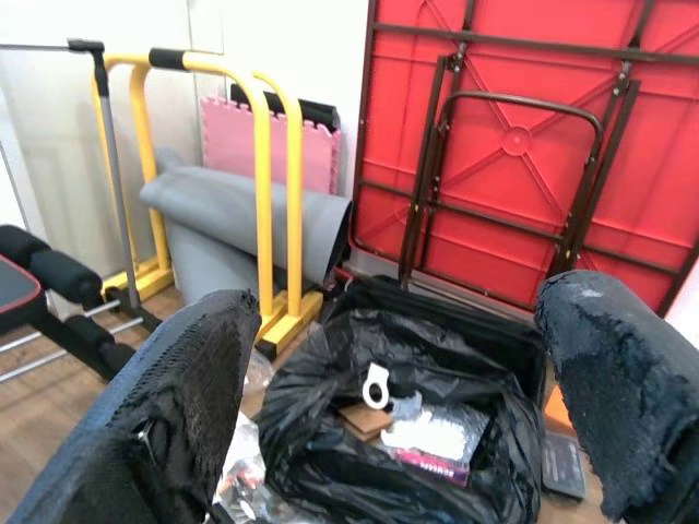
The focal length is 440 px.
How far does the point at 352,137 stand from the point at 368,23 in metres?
0.32

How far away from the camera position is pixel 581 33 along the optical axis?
35.76 inches

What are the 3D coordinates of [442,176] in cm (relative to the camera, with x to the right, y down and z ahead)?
(24.2, -20.7, 116.4)

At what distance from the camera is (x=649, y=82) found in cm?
88.1

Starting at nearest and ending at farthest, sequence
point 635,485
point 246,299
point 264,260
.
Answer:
point 635,485 < point 246,299 < point 264,260

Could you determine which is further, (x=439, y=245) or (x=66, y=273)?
(x=439, y=245)

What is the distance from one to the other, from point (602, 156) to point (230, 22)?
1.18 m

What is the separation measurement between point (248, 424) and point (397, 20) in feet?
3.33

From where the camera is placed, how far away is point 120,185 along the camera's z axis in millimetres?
1138

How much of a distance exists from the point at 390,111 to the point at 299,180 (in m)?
0.31

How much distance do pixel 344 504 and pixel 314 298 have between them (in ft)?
2.28

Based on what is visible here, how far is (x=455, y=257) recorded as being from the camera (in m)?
1.23

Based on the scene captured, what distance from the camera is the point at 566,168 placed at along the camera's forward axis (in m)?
1.00

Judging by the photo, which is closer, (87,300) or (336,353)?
(87,300)

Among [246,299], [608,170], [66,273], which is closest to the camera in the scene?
[246,299]

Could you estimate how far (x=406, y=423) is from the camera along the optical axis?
90.5 centimetres

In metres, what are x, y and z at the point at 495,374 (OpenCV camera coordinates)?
(0.294, 0.241, 0.904)

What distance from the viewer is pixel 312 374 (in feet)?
2.88

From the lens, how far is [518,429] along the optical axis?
2.542ft

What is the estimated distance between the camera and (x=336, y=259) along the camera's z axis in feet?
4.44

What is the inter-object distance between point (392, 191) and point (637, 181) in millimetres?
581

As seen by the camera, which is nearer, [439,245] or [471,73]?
[471,73]

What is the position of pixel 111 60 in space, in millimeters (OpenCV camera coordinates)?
(-576, -473, 1083)
